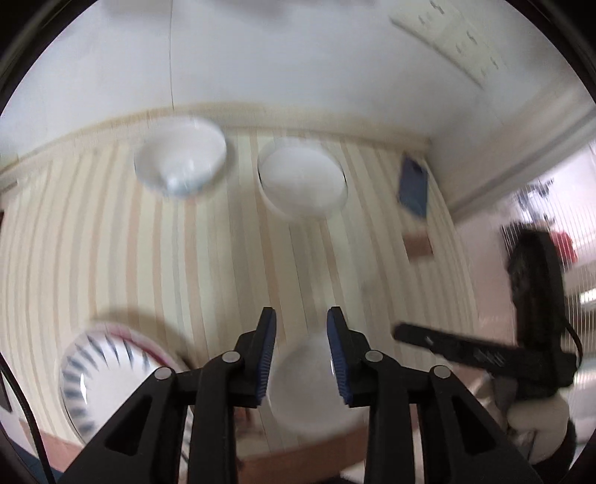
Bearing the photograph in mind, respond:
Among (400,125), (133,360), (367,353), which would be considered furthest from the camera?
(400,125)

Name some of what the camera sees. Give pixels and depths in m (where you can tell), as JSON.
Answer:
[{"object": "dotted bowl", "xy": [181, 164], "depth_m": 0.299}, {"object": "small brown card", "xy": [419, 244], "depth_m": 0.400}, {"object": "blue phone", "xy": [412, 188], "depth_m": 0.437}, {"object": "plain white bowl", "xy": [302, 184], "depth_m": 0.355}, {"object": "striped table", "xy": [179, 268], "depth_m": 0.254}, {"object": "plates", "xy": [112, 376]}]

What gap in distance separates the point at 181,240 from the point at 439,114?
0.562 metres

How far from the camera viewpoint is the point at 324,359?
0.895 feet

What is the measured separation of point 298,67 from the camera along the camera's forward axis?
10.11 inches

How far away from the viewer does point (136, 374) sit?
0.186 metres

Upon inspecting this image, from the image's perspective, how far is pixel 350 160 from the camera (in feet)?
1.360

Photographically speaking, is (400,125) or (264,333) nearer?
(264,333)

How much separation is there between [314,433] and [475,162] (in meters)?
0.639

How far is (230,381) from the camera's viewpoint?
0.067 metres

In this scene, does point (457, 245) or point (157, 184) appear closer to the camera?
point (157, 184)

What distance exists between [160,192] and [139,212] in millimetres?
43

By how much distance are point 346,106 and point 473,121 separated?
351 millimetres

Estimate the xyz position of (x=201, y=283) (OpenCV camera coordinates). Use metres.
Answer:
(-0.120, 0.036, 0.258)

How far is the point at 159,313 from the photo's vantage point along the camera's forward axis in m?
0.228

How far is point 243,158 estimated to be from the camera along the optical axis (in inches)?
13.25

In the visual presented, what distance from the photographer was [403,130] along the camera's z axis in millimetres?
422

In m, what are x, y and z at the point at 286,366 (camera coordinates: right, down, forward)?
(-0.016, 0.140, 0.255)
